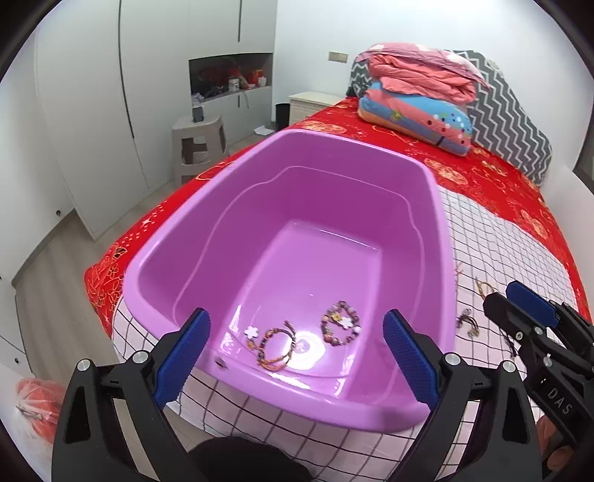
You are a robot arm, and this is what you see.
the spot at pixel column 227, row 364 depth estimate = 11cm
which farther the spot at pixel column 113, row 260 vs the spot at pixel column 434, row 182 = the spot at pixel column 113, row 260
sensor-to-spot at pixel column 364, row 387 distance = 22cm
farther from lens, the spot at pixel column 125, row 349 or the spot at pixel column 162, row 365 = the spot at pixel column 125, row 349
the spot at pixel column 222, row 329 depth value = 30cm
